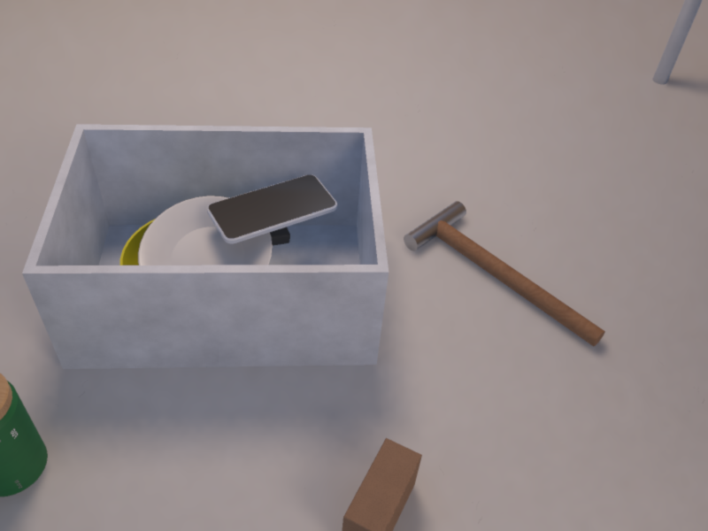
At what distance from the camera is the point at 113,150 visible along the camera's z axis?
0.921 metres

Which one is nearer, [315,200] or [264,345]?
[264,345]

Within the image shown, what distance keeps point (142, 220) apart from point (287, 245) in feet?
0.699

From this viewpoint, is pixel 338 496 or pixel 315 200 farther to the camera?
pixel 315 200

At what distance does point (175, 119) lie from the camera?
1.205 metres

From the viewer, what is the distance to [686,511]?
0.765 m

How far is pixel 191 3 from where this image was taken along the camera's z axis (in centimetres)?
149.0

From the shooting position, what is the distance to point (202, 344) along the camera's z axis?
32.56 inches

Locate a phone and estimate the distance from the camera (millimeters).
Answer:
(271, 208), 882 millimeters

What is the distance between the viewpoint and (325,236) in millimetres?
1023

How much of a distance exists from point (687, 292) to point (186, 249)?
690 millimetres

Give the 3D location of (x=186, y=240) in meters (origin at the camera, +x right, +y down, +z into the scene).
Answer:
(-0.212, -0.032, 0.890)

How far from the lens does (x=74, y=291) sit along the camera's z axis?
0.748m

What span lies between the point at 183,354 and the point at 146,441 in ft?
0.355

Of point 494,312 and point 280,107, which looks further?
point 280,107

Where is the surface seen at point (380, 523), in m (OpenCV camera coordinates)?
(0.026, 0.245, 0.667)

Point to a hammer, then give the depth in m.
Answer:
(500, 270), 0.968 m

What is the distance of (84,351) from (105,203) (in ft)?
0.821

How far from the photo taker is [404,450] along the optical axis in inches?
28.35
